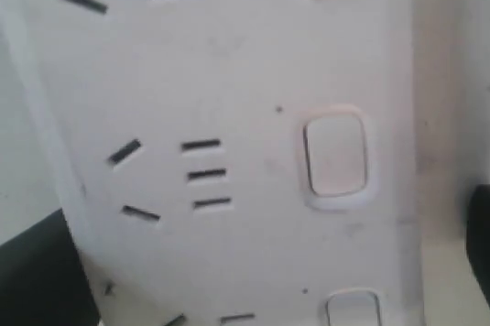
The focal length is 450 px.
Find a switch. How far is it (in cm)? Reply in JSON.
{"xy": [336, 156], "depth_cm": 8.7}
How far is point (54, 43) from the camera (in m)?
0.08
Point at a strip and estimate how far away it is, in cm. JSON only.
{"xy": [230, 81], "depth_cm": 8.1}
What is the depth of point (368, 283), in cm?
9.6
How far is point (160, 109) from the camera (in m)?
0.08
